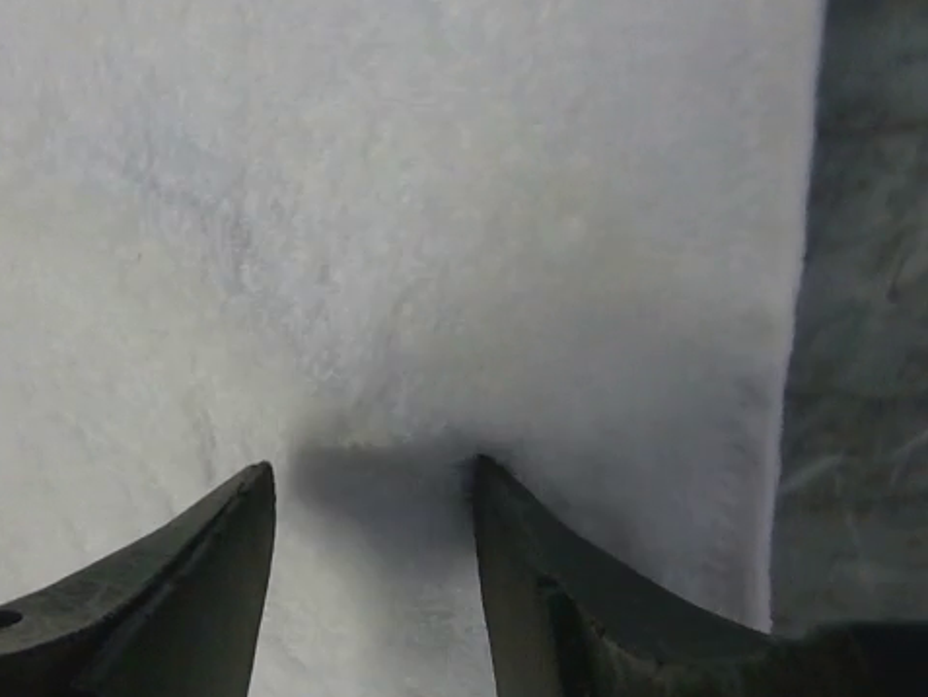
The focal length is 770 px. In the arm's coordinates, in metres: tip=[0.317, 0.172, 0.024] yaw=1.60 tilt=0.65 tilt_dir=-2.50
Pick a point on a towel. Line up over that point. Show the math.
Towel: pixel (142, 213)
Going straight down, the gripper lands at: (393, 471)
Gap right in the picture ≈ -0.055 m
Gap up in the picture ≈ 0.050 m
Picture right, in the arm's axes = (cos(yaw), sin(yaw)) = (cos(1.60), sin(1.60)) = (-0.029, 1.000)
Picture up, in the arm's axes = (-sin(yaw), cos(yaw)) = (-1.000, -0.029)
Move = gap right × picture right + gap up × picture up = -0.055 × (-0.029, 1.000) + 0.050 × (-1.000, -0.029) = (-0.048, -0.056) m
New position = tip + move = (0.317, 0.172) + (-0.048, -0.056) = (0.269, 0.116) m
Distance to move = √((-0.048)² + (-0.056)²) = 0.074 m
Lined up already (within 0.02 m)? 0.074 ≥ 0.02, so no
